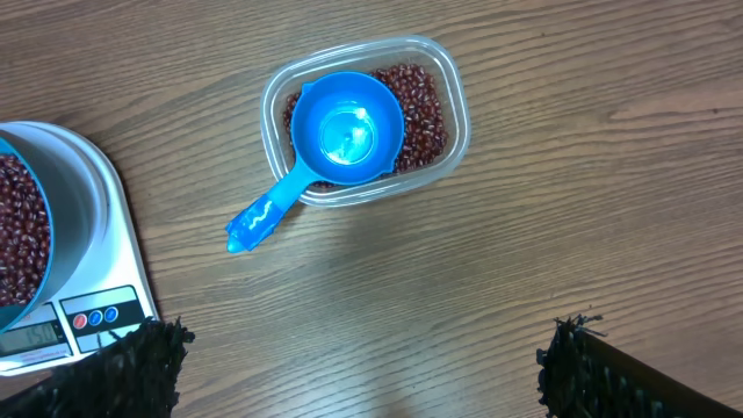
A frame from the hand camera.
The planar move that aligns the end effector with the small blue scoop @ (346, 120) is 0.8 in left and 0.2 in up.
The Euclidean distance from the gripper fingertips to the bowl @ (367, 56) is 10.1 in.
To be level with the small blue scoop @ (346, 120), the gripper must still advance 9.8 in.
